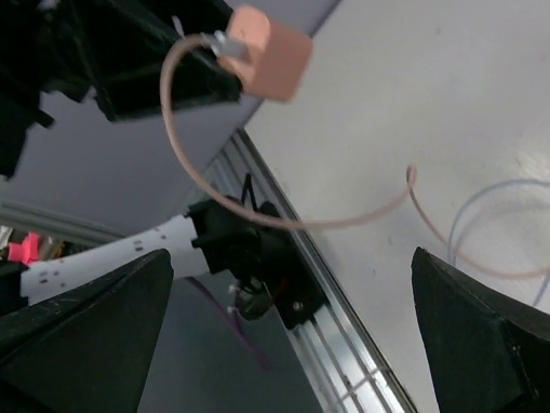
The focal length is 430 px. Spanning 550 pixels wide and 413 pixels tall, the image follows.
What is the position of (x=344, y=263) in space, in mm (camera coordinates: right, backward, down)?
(87, -531, 72)

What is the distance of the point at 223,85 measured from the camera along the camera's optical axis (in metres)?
0.222

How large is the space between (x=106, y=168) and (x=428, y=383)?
1.980ft

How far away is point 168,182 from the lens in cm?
81.5

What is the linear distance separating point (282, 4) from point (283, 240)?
381 mm

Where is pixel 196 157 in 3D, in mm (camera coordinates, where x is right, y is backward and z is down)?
(-146, -805, -92)

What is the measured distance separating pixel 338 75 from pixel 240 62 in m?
0.455

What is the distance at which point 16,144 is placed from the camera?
330mm

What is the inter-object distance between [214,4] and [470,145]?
1.037 feet

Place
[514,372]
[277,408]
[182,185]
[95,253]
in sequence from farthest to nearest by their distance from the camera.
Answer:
[182,185], [277,408], [95,253], [514,372]

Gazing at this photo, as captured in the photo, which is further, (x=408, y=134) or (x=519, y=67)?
(x=408, y=134)

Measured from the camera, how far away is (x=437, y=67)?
0.515m

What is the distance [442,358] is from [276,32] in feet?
0.569

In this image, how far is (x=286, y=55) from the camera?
0.755ft

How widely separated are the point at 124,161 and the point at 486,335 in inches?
29.13

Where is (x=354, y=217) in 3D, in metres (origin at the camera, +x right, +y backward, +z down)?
(0.103, -0.540, 0.015)

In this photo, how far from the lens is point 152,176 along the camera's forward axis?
2.603ft

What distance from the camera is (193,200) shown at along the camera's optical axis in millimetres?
828

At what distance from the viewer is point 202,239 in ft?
1.600

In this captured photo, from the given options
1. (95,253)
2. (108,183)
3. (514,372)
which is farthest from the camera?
(108,183)

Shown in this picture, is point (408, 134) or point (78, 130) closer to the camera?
point (408, 134)

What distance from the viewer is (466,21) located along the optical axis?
19.84 inches
